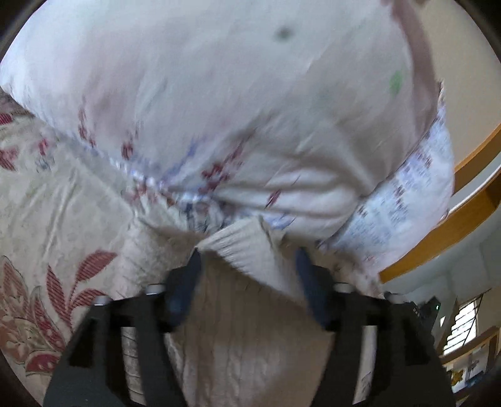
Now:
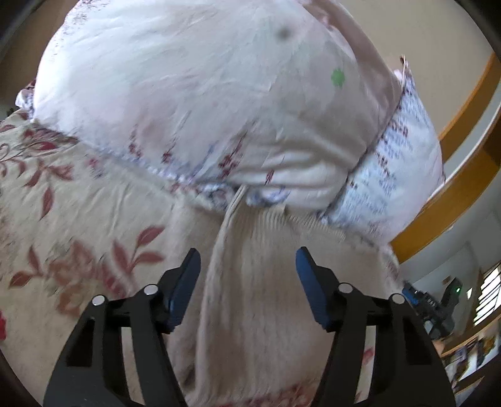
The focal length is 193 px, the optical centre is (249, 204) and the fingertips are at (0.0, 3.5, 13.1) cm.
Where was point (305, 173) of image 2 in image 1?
[321, 199]
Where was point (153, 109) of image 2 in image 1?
[109, 72]
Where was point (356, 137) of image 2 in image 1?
[388, 162]
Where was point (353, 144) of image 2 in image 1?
[381, 170]
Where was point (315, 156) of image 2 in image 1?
[336, 179]
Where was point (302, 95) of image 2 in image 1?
[352, 91]
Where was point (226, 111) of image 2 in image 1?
[229, 90]
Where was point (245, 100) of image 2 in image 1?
[263, 77]
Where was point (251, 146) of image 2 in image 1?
[257, 154]
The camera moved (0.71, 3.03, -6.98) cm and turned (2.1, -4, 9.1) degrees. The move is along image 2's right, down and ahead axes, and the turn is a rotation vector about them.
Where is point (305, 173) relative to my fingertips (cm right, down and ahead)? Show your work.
Match in image 1: (321, 199)
Lens distortion: small
Corrected for the turn = (321, 199) rotated by (-2.1, 4, -9.1) degrees = (335, 193)
Disparity in x = 335 - 305 = 30 px
Pixels from centre = 335 - 249 = 86 px
Depth = (focal length * move right - pixels from centre * move ahead) / disparity = (193 * 0.71 - 86 * (-6.98)) / 30 = (137.03 - (-600.28)) / 30 = 737.31 / 30 = 24.6 cm
Right of the camera: about 7.5 cm
Down from the camera: about -4.1 cm
Offset = (right, down, depth) - fingertips = (7.5, -4.1, 24.6) - (0.0, 3.5, 13.1) = (7.5, -7.6, 11.5) cm
If I closed now, would that point be between the fingertips? no
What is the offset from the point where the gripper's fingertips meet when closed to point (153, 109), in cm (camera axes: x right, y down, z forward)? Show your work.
Match in image 1: (109, 72)
Lens distortion: too large to triangulate
Depth by eye: about 14.0 cm
Right of the camera: about -8.5 cm
Down from the camera: about -8.4 cm
Offset = (right, down, depth) - fingertips = (-8.5, -8.4, 14.0) - (0.0, 3.5, 13.1) = (-8.5, -11.9, 0.9) cm
If I closed now, would that point be between the fingertips? no
